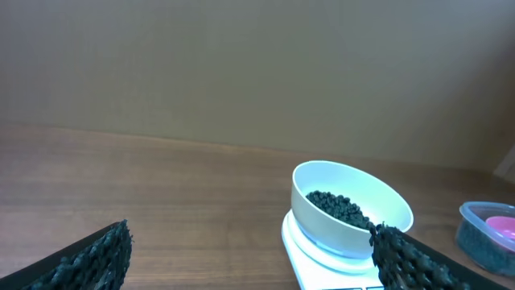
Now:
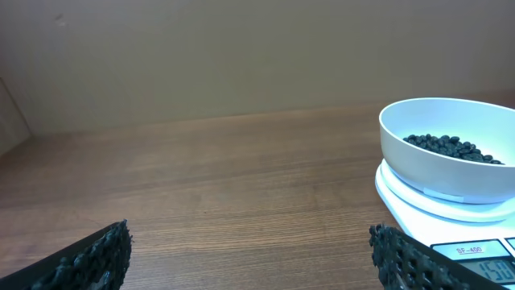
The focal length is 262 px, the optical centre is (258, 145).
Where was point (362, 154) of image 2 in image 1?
[275, 199]
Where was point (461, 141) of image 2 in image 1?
[351, 202]
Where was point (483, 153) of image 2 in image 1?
[363, 215]
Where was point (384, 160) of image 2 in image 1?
[291, 210]
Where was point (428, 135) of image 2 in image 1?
[329, 193]
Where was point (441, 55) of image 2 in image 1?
[350, 124]
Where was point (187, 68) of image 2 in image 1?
[123, 82]
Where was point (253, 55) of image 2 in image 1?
[195, 87]
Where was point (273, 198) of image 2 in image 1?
[187, 232]
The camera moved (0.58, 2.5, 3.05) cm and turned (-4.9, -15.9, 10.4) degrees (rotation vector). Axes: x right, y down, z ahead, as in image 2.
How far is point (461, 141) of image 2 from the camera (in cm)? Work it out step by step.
Same point in image 1: (351, 202)
Lens distortion: small
With the camera's turn undone = (351, 202) rotated by (4.9, 15.9, -10.4) degrees = (451, 159)
Parallax in y = 159 − 141 = 18 px
Pixels from centre = 159 − 145 = 14 px
Depth = (focal length × move down − pixels from centre × move ahead) ÷ parallax = (262 × 2.5 − 14 × 3.05) ÷ 18 = (655 − 42.7) ÷ 18 = 612.3 ÷ 18 = 34.0 cm
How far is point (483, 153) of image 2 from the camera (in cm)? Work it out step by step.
Same point in image 1: (363, 215)
Lens distortion: small
With the camera's turn undone = (363, 215) rotated by (4.9, 15.9, -10.4) degrees = (469, 171)
Parallax in y = 171 − 153 = 18 px
Pixels from centre = 171 − 145 = 26 px
Depth = (focal length × move down − pixels from centre × move ahead) ÷ parallax = (262 × 2.5 − 26 × 3.05) ÷ 18 = (655 − 79.3) ÷ 18 = 575.7 ÷ 18 = 32.0 cm
